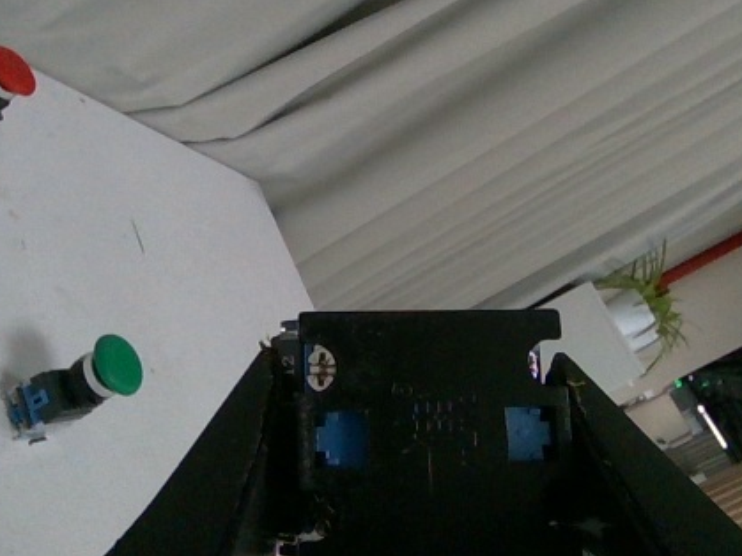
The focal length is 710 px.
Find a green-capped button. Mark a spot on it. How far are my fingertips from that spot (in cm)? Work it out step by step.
Where the fingertips would meet: at (405, 350), depth ≈ 10.2 cm
Green-capped button: at (115, 358), depth ≈ 41.9 cm
Forward = object depth - fingertip depth = 41.9 - 10.2 = 31.7 cm
Right of the fingertips ≈ -14.4 cm
Down from the fingertips ≈ 7.2 cm
Distance = √(forward² + right² + down²) = √(31.7² + (-14.4)² + 7.2²) = 35.6 cm
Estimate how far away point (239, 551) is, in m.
0.065
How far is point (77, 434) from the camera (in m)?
0.456
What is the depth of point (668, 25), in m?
0.956
